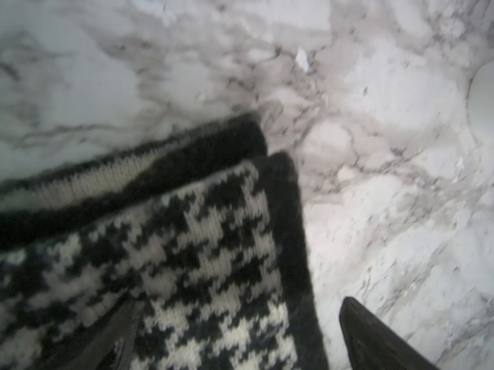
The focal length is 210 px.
fingers-to-fabric at [168, 224] vertical offset, gripper frame: 3 cm up
the fabric at [168, 224] depth: 10 cm
side offset from the jaws to the fabric at [168, 224]: 3 cm left
